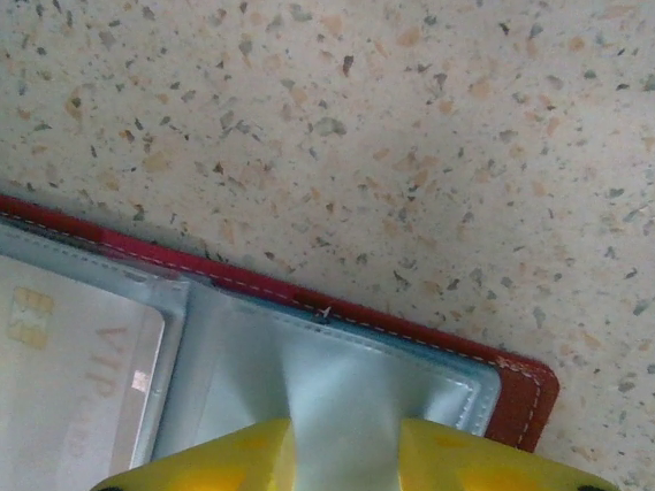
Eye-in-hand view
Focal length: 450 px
> I want to know the distance between the gripper fingertips and the white credit card. (Unit: mm) Tell me briefly.
60 millimeters, roughly.
